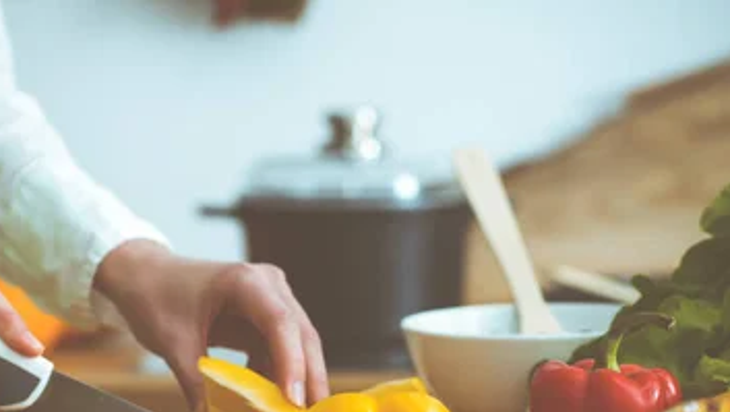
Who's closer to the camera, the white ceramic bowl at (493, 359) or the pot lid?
white ceramic bowl

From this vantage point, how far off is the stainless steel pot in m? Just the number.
2.13

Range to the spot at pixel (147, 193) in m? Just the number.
2.81

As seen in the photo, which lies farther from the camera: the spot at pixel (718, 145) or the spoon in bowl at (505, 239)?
spot at pixel (718, 145)

